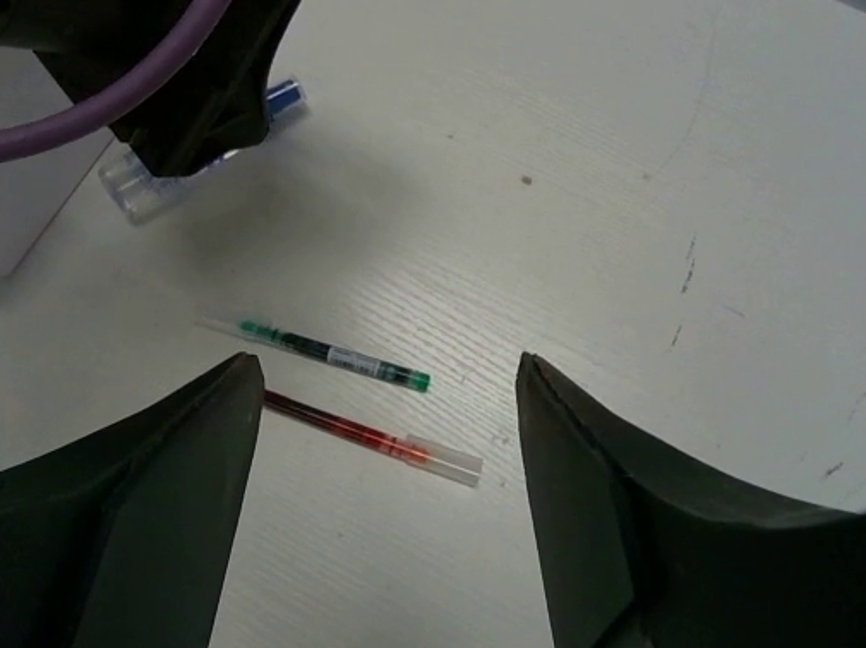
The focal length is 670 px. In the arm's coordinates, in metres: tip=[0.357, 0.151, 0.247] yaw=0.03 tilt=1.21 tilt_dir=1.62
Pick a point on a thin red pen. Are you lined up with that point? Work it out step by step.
Thin red pen: pixel (429, 456)
Going straight down, the gripper lands at: (422, 460)
Offset right in the picture ≈ 0.004 m
Offset up in the picture ≈ 0.002 m
Picture right, in the arm's axes = (cos(yaw), sin(yaw)) = (cos(0.03), sin(0.03)) = (1.000, 0.030)
Picture up, in the arm's axes = (-sin(yaw), cos(yaw)) = (-0.030, 1.000)
Move = offset right * picture right + offset up * picture up = 0.004 * (1.000, 0.030) + 0.002 * (-0.030, 1.000) = (0.004, 0.002) m
Target = tip + move = (0.357, 0.151) + (0.004, 0.002) = (0.361, 0.153) m
Distance to move = sqrt(0.004^2 + 0.002^2) = 0.004 m
Lined up (within 0.02 m)? 0.004 < 0.02, so yes
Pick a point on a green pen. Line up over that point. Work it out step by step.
Green pen: pixel (254, 330)
Going straight down, the gripper lands at: (422, 460)
Offset right in the picture ≈ -0.098 m
Offset up in the picture ≈ 0.073 m
Picture right, in the arm's axes = (cos(yaw), sin(yaw)) = (cos(0.03), sin(0.03)) = (1.000, 0.030)
Picture up, in the arm's axes = (-sin(yaw), cos(yaw)) = (-0.030, 1.000)
Move = offset right * picture right + offset up * picture up = -0.098 * (1.000, 0.030) + 0.073 * (-0.030, 1.000) = (-0.100, 0.070) m
Target = tip + move = (0.357, 0.151) + (-0.100, 0.070) = (0.257, 0.221) m
Distance to move = sqrt((-0.100)^2 + 0.070^2) = 0.122 m
Lined up before moving (within 0.02 m)? 0.122 >= 0.02, so no
